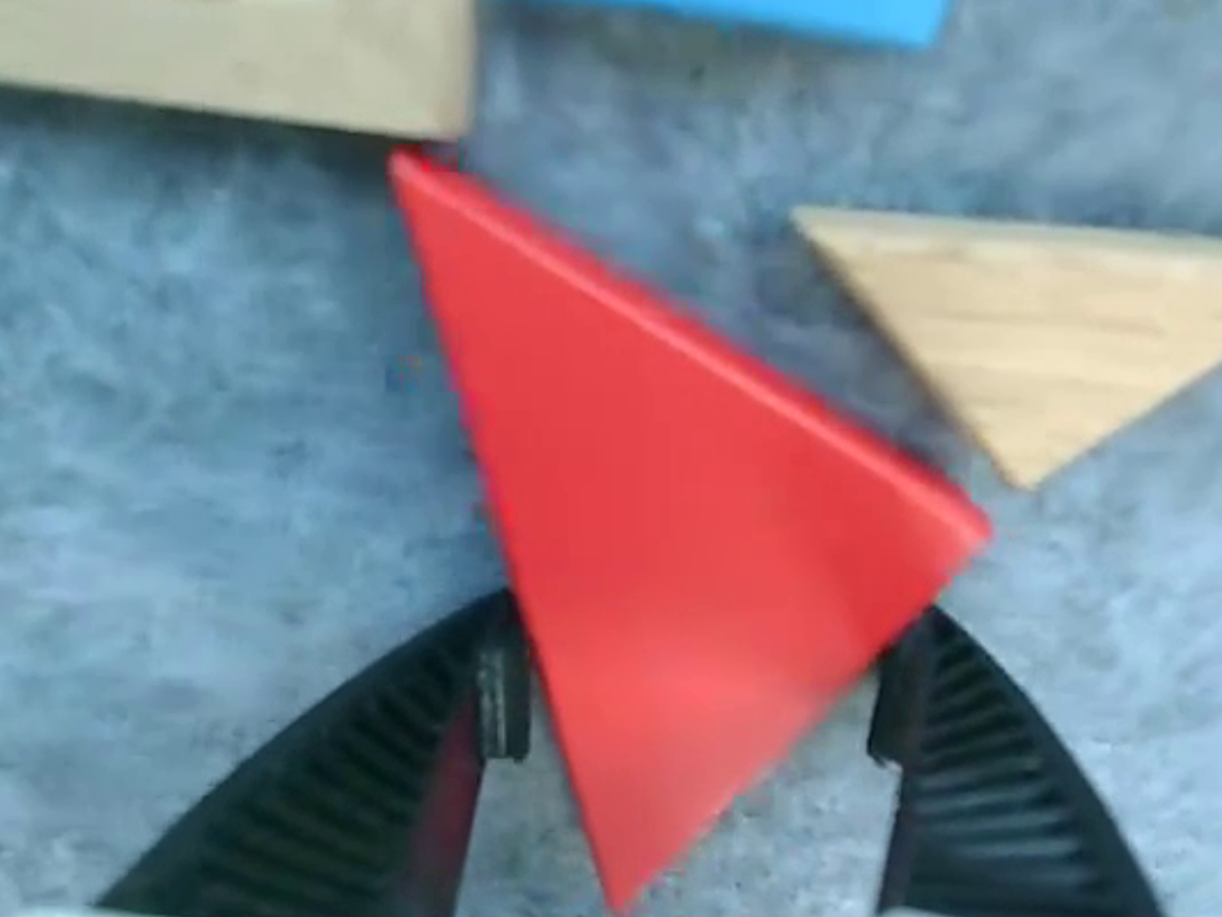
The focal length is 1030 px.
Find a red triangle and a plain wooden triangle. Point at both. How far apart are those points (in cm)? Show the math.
Red triangle: at (672, 544), depth: about 9.8 cm
Plain wooden triangle: at (1062, 326), depth: about 8.9 cm
Offset in the image plane: about 3.8 cm
Depth offset = 9.8 - 8.9 = 0.9 cm
Distance = sqrt(offset in the image plane^2 + depth offset^2) = sqrt(3.8^2 + 0.9^2) = 3.9 cm
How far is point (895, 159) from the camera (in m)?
0.090
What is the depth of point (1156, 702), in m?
0.119
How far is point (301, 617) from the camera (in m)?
0.115
